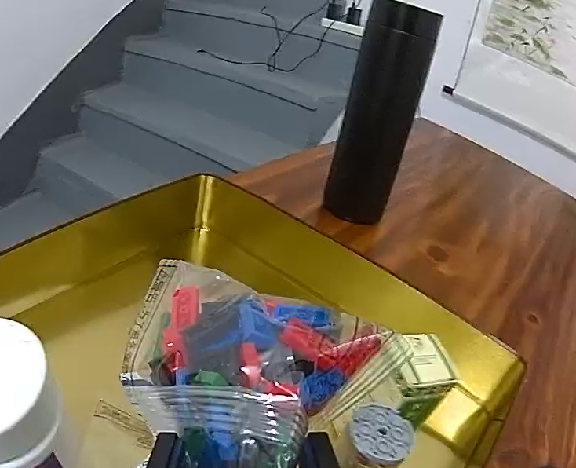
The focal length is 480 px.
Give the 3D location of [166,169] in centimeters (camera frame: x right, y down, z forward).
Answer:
(-41.7, -23.4, 164.8)

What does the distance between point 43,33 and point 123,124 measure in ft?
1.56

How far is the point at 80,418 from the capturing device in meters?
0.22

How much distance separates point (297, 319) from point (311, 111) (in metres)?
1.47

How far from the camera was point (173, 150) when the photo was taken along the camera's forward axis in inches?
63.24

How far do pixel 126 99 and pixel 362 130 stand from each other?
159.8cm

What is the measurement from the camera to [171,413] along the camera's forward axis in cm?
10.6

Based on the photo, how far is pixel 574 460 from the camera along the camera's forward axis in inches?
10.52

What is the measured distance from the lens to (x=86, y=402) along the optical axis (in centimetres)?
23.1

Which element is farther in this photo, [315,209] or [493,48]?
[493,48]

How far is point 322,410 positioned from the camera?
0.395 feet

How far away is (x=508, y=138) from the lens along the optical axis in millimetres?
1560

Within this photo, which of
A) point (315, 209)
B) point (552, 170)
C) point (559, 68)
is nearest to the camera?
point (315, 209)

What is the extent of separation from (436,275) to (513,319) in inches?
3.17

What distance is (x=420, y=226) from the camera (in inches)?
19.41

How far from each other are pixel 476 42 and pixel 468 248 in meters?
1.32

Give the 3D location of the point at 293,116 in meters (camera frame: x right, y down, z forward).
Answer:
(0.024, -0.391, 1.576)

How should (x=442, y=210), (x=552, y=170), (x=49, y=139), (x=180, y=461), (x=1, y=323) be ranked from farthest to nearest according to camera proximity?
1. (x=49, y=139)
2. (x=552, y=170)
3. (x=442, y=210)
4. (x=1, y=323)
5. (x=180, y=461)

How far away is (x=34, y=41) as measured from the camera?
1474mm

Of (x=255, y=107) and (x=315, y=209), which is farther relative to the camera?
(x=255, y=107)

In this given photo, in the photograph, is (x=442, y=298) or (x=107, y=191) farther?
(x=107, y=191)

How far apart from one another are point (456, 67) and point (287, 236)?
1.50 m

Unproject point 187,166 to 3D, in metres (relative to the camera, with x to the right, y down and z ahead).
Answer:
(-0.333, -0.231, 1.595)
